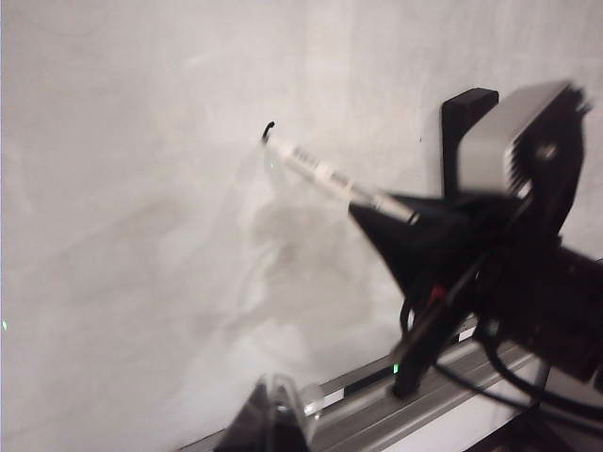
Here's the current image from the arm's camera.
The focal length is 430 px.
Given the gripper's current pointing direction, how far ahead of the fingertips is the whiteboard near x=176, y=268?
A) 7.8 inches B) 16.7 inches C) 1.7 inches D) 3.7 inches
A)
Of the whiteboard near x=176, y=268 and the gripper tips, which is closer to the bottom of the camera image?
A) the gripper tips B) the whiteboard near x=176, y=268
A)
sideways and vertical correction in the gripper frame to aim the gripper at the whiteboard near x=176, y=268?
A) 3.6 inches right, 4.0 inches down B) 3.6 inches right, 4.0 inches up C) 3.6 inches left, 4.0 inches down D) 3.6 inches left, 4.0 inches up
C)
